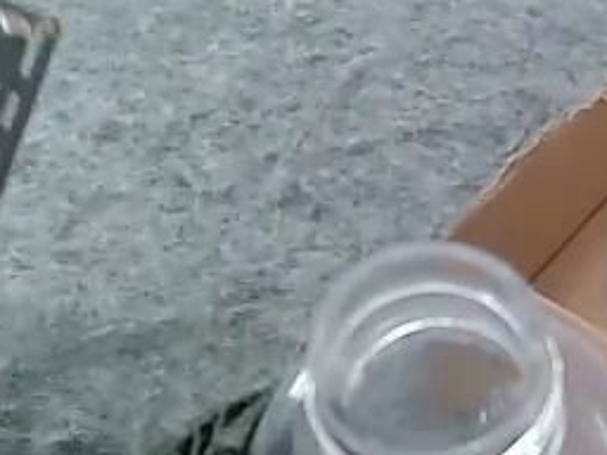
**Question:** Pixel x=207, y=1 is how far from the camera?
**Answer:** Pixel x=207, y=1 sits about 0.384 meters away.

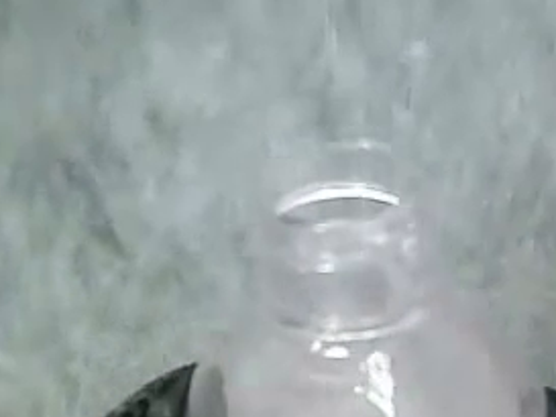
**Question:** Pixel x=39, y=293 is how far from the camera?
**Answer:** Pixel x=39, y=293 sits about 0.188 meters away.

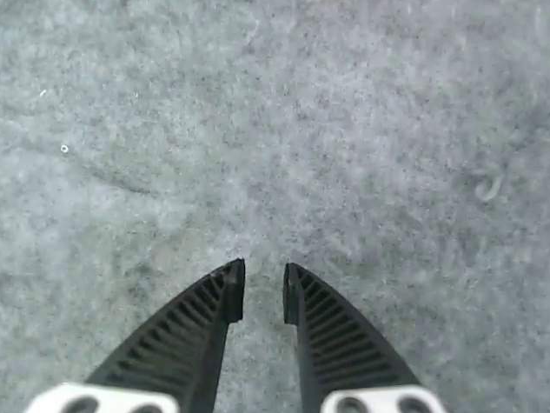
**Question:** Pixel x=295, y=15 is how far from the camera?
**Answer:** Pixel x=295, y=15 sits about 0.183 meters away.

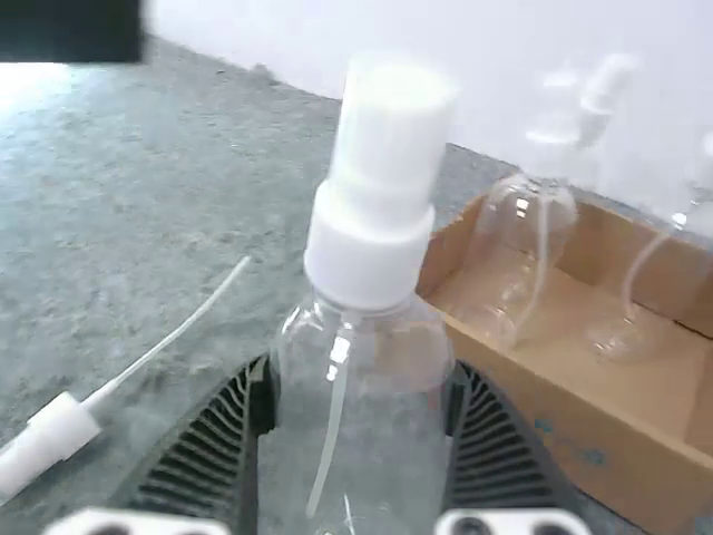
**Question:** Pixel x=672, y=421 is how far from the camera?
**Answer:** Pixel x=672, y=421 sits about 0.259 meters away.

